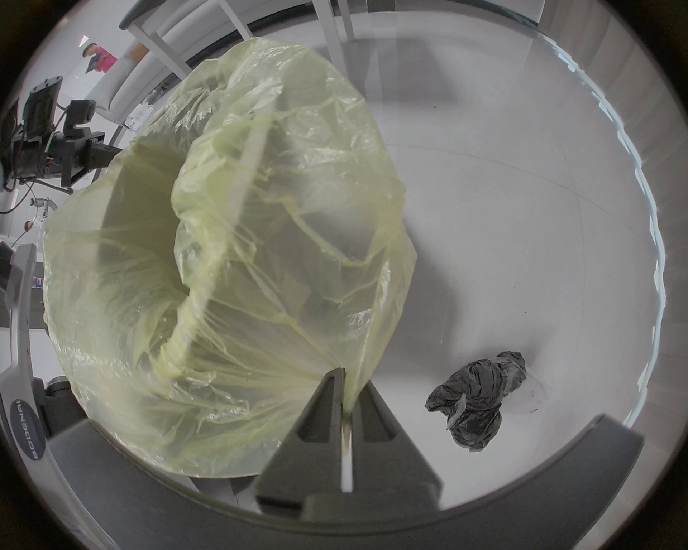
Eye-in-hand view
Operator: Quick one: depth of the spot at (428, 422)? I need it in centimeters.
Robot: The depth is 23.4 centimeters.
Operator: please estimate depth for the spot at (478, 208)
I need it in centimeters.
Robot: Close to 24.0 centimeters.
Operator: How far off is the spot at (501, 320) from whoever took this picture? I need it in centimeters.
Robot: The depth is 22.3 centimeters.
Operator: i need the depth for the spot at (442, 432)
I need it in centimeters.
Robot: It's 22.6 centimeters away.
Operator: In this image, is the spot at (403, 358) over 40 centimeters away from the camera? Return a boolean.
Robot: false
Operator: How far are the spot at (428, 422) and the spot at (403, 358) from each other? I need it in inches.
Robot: It's about 5.0 inches.
